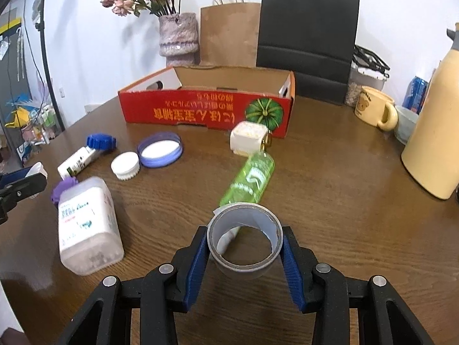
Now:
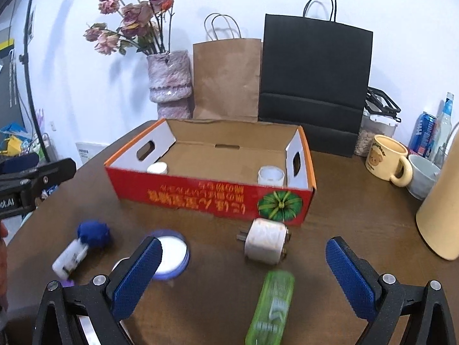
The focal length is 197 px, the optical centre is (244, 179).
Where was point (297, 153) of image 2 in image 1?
[286, 88]
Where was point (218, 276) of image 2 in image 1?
[205, 164]
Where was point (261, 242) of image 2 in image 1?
[244, 134]
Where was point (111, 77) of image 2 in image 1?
[123, 41]
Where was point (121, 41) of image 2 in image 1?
[136, 5]
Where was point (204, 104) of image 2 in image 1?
[208, 58]
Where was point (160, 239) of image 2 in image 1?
[159, 141]
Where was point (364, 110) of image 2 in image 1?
[352, 62]
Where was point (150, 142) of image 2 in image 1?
[159, 82]
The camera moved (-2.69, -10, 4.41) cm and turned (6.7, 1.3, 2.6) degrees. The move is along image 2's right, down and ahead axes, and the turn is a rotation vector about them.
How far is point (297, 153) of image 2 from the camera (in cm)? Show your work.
Same point in image 1: (286, 88)
Lens distortion: too large to triangulate
Depth by eye ≈ 35.8 cm
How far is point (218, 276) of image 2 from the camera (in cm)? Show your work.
Same point in image 1: (205, 164)
Lens distortion: too large to triangulate
Depth by eye ≈ 20.8 cm
